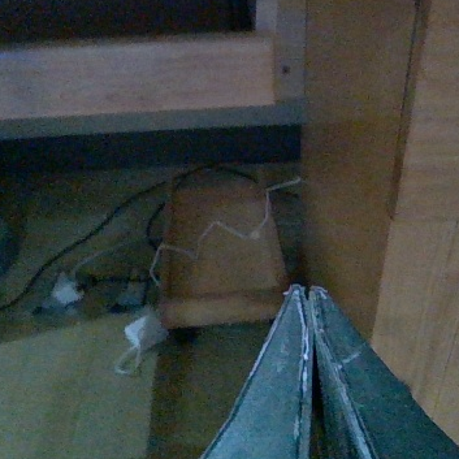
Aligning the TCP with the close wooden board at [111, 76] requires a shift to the left.
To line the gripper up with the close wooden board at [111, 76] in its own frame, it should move 10.4 cm left and 3.3 cm down.
